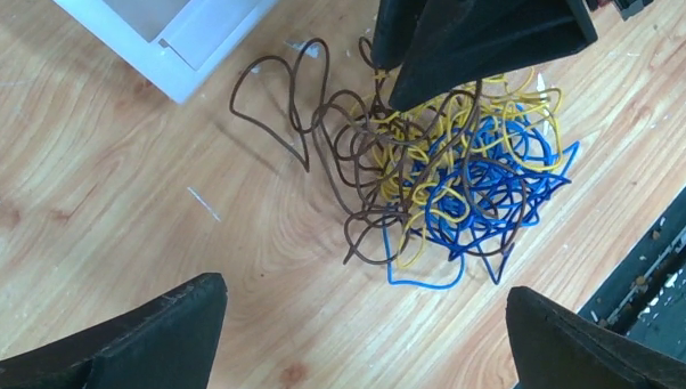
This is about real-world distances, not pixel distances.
The distance of point (149,118) from point (447,285) is about 18.0 centimeters.
From point (407,167) to point (221,316) it is 14.6 centimeters.
The straight-line distance between point (537,130) and point (117,127) is 22.3 centimeters.
Looking at point (447,285) and point (117,127), the camera sits closer to point (117,127).
The depth of point (221,316) is 15.1 centimeters.
Point (106,59) is at a depth of 23.8 centimeters.
From the look of it, point (537,130) is 28.1 centimeters from the camera.
